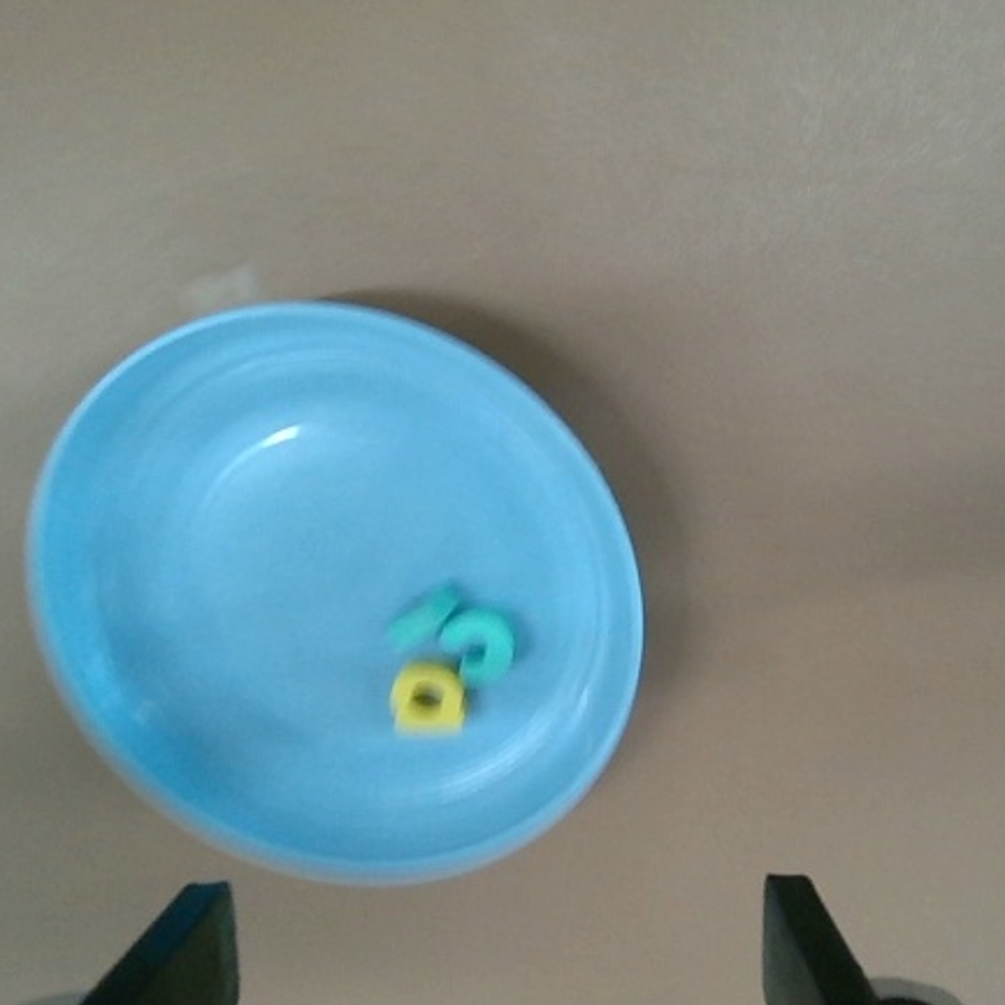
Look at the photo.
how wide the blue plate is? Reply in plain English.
The blue plate is roughly 19.5 centimeters across.

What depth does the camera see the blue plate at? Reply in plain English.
The camera is separated from the blue plate by 28.6 centimeters.

